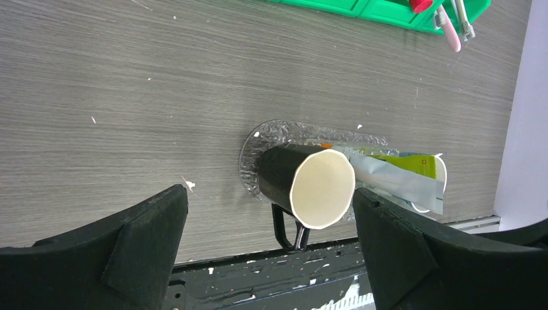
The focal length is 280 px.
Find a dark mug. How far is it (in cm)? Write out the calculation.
Position in the image: (307, 177)
Edge pixels: (295, 144), (322, 228)
Span in the image = √((322 - 295)² + (228 - 144)²) = 88 px
Real span ≈ 9.4 cm
Depth = focal length × real span / span in the image = 280 × 9.4 / 88 = 29.9 cm
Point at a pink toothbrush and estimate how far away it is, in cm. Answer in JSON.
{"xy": [442, 19], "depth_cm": 41.7}
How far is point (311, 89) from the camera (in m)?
0.401
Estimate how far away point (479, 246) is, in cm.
6.7
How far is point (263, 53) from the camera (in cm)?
35.8
